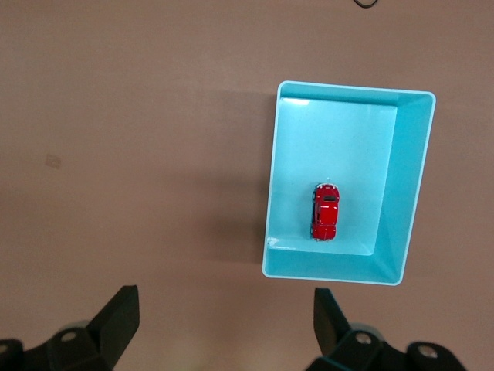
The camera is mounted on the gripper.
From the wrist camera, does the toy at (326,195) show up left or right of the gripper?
right
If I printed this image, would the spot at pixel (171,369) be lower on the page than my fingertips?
yes
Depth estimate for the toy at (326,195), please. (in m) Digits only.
0.547
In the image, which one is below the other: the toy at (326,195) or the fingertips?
the fingertips
